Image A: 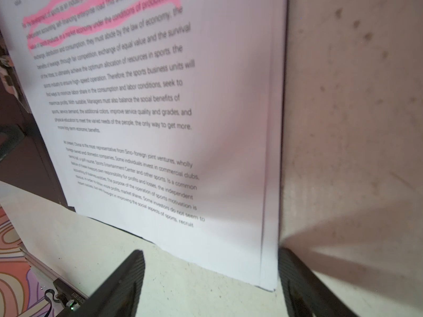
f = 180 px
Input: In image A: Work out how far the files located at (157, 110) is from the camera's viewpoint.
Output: 4 inches from the camera.
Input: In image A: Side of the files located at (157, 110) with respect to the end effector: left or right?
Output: It's left for the files located at (157, 110).
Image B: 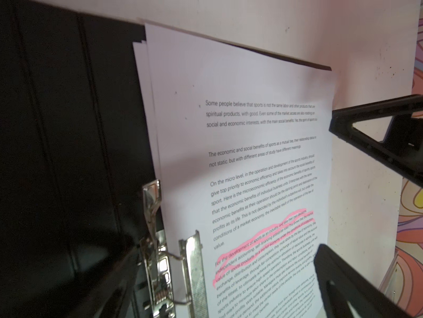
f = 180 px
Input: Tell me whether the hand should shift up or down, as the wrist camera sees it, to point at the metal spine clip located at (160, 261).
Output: Down.
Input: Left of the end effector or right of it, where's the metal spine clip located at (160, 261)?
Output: Left!
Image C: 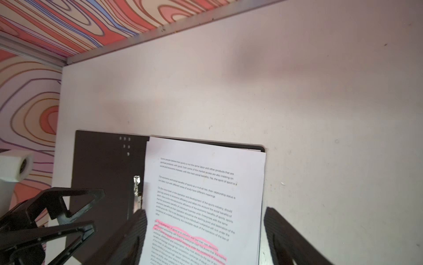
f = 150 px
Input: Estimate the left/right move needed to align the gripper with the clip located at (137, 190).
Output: For the clip located at (137, 190): 5 inches left.
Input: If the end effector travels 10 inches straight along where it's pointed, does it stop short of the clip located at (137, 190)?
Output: no
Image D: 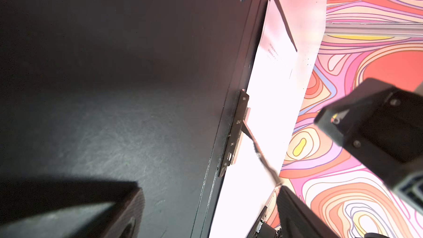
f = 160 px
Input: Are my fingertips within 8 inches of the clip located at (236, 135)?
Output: yes
